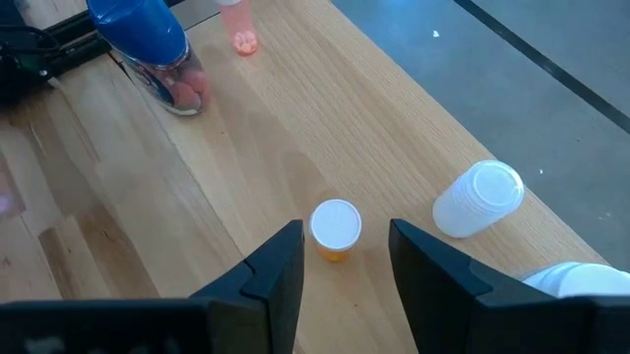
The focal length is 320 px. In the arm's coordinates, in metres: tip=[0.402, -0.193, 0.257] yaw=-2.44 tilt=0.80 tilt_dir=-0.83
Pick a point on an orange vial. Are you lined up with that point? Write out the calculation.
Orange vial: at (336, 230)
Where the gripper would land if it went straight down: (343, 279)
Error right in the picture: about -0.006 m
Error up in the picture: about 0.015 m
Picture right, in the arm's axes = (cos(yaw), sin(yaw)) = (cos(-2.44), sin(-2.44)) = (-0.764, -0.645)
Picture up, in the arm's axes = (-sin(yaw), cos(yaw)) = (0.645, -0.764)
Move = error right * picture right + error up * picture up = -0.006 * (-0.764, -0.645) + 0.015 * (0.645, -0.764) = (0.014, -0.008) m
New position = tip + move = (0.402, -0.193) + (0.014, -0.008) = (0.416, -0.201) m
Length of the move = sqrt(0.014^2 + (-0.008)^2) = 0.016 m
Lined up (within 0.02 m)? 0.016 < 0.02, so yes
